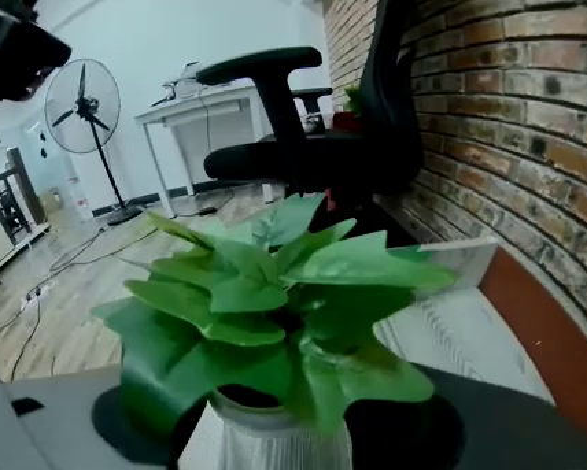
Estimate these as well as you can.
Measured from the camera, the closer of the spot at pixel (122,240) and the spot at pixel (173,248) is the spot at pixel (173,248).
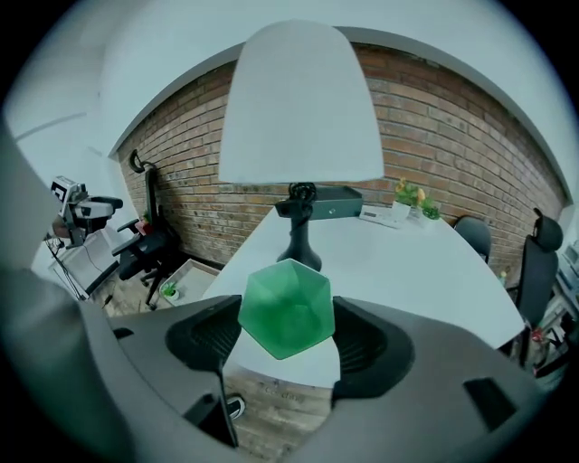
Measured from the camera, the closer of the spot at pixel (402,162) and the spot at pixel (279,148) is the spot at pixel (279,148).
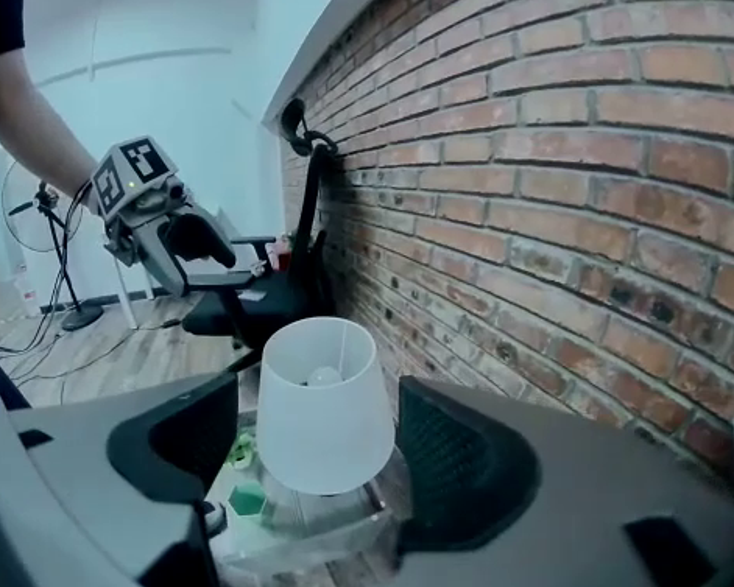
Measured from the camera, the closer of the spot at pixel (267,156) and the spot at pixel (256,270) is the spot at pixel (256,270).
